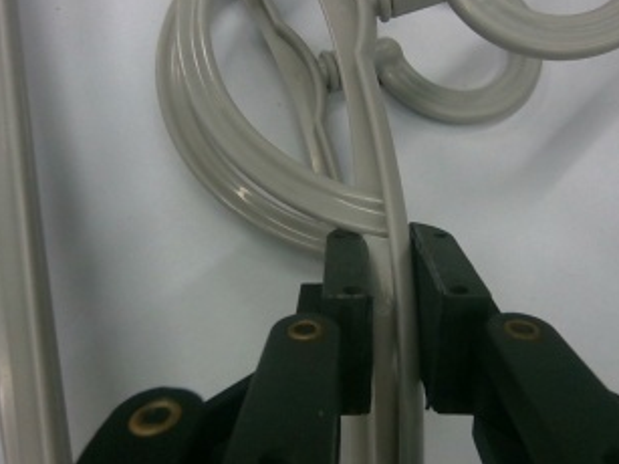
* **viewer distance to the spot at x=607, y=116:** 14.8 cm.
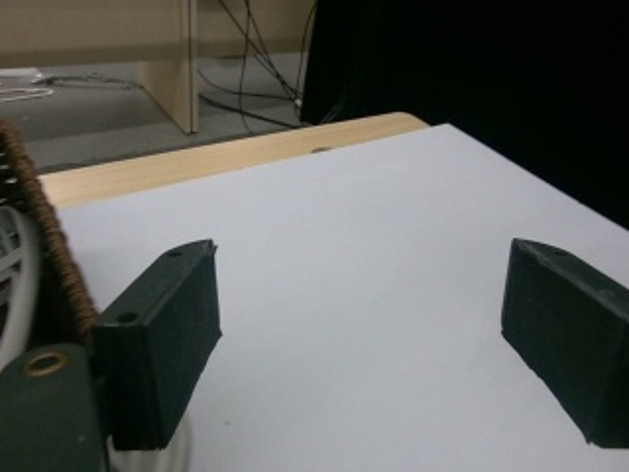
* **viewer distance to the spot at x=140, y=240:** 39.2 cm.
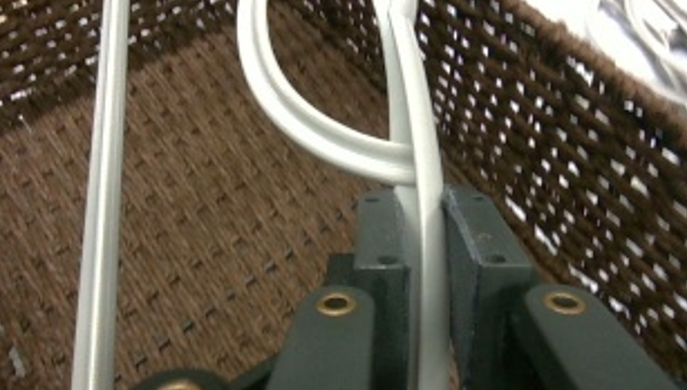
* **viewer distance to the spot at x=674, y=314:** 20.3 cm.
